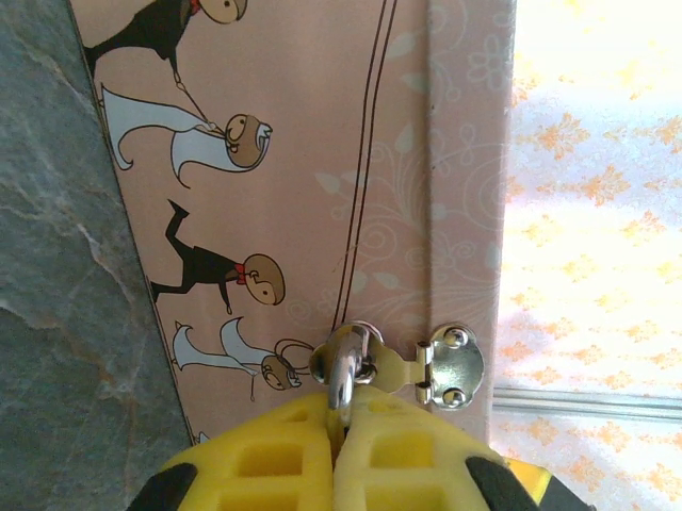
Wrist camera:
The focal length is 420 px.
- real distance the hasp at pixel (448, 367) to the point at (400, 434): 2.9 centimeters
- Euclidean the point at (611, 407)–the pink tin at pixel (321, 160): 93.9 centimeters
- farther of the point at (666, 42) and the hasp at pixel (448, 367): the point at (666, 42)
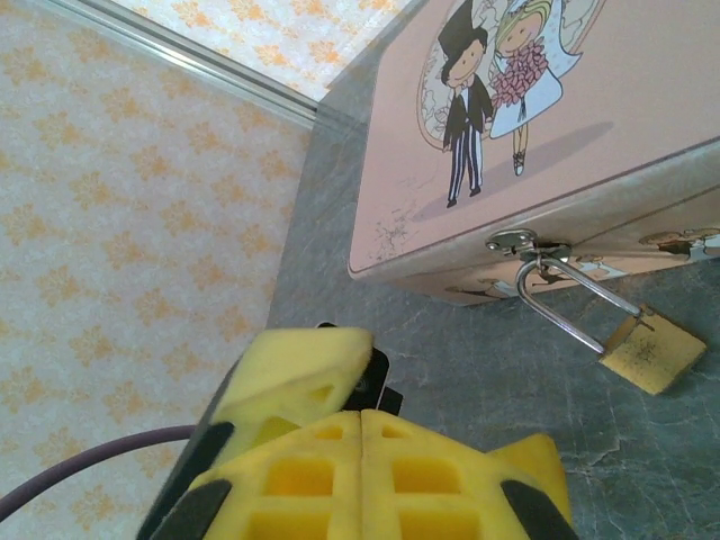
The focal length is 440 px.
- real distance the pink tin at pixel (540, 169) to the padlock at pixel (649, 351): 8.5 centimeters
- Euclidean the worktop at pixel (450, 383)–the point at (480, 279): 9.0 centimeters
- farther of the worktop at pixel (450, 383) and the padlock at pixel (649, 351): the worktop
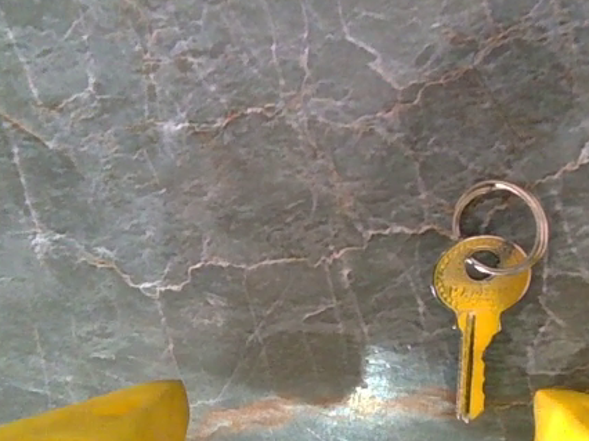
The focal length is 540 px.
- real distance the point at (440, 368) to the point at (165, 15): 7.7 centimeters
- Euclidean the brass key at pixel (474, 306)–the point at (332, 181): 3.1 centimeters
